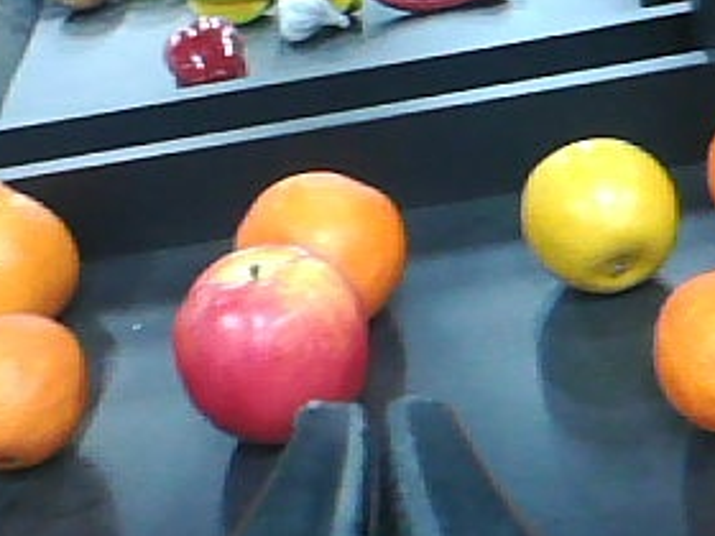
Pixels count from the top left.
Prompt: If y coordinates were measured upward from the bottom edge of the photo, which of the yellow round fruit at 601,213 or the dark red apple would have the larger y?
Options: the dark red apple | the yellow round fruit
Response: the yellow round fruit

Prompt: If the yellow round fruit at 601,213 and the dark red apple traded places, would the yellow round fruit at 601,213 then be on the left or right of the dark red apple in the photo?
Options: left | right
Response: left

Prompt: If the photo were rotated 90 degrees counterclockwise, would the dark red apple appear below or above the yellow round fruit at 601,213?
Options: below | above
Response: below

